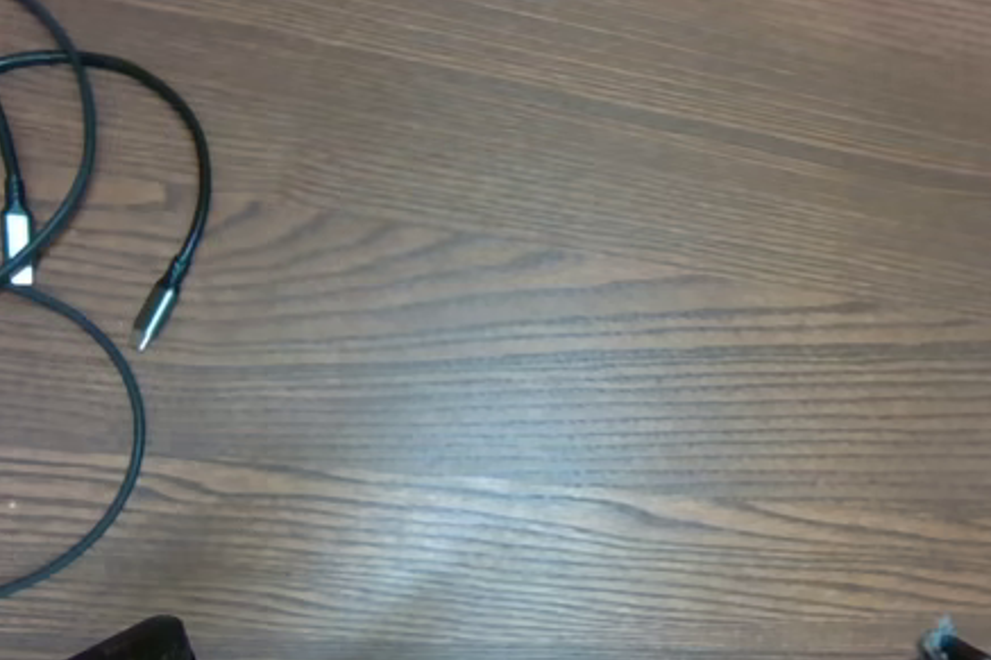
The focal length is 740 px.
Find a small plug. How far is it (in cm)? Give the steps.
Pixel: (157, 311)
Edge pixels: (136, 347), (172, 284)
Size in pixels = √((172 − 136)² + (347 − 284)²) = 73 px
Real size ≈ 3.1 cm
Distance = focal length × real size / size in pixels = 740 × 3.1 / 73 = 31.4 cm
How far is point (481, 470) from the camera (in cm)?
34.3
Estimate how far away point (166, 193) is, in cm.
32.9
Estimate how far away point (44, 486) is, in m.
0.293
